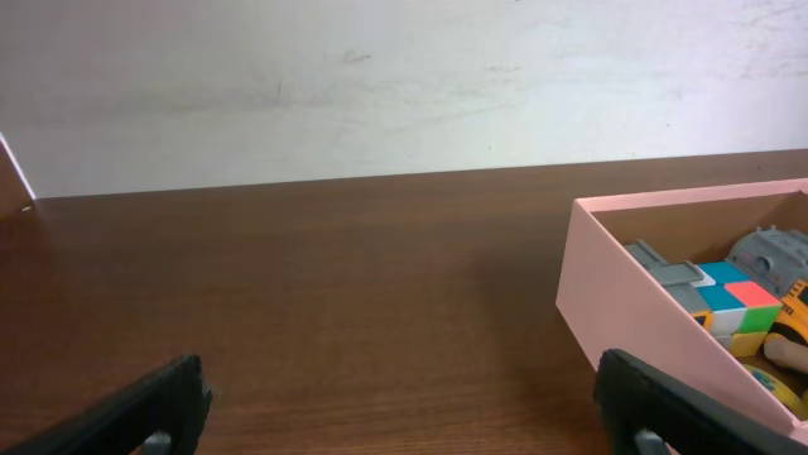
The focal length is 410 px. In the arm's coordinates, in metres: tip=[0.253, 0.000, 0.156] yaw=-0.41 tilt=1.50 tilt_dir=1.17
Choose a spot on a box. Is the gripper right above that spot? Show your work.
Box: pixel (621, 314)
Spot straight below the gripper: below the picture
Offset right in the picture ≈ 0.133 m
Offset up in the picture ≈ 0.133 m
Picture right, in the arm's axes = (cos(yaw), sin(yaw)) = (cos(-0.41), sin(-0.41)) = (0.917, -0.399)
Picture up, in the arm's axes = (-sin(yaw), cos(yaw)) = (0.399, 0.917)
Move = offset right · picture right + offset up · picture up = 0.133 · (0.917, -0.399) + 0.133 · (0.399, 0.917) = (0.175, 0.069) m
Target = tip + move = (0.253, 0.000) + (0.175, 0.069) = (0.428, 0.069) m
Distance to move = √(0.175² + 0.069²) = 0.188 m
Lined up (within 0.02 m)? 0.188 ≥ 0.02, so no
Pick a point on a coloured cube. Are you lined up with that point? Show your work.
Coloured cube: pixel (727, 309)
Spot straight below the gripper: below the picture
Offset right in the picture ≈ 0.209 m
Offset up in the picture ≈ 0.143 m
Picture right, in the arm's axes = (cos(yaw), sin(yaw)) = (cos(-0.41), sin(-0.41)) = (0.917, -0.399)
Picture up, in the arm's axes = (-sin(yaw), cos(yaw)) = (0.399, 0.917)
Move = offset right · picture right + offset up · picture up = 0.209 · (0.917, -0.399) + 0.143 · (0.399, 0.917) = (0.249, 0.048) m
Target = tip + move = (0.253, 0.000) + (0.249, 0.048) = (0.502, 0.048) m
Distance to move = √(0.249² + 0.048²) = 0.254 m
Lined up (within 0.02 m)? 0.254 ≥ 0.02, so no
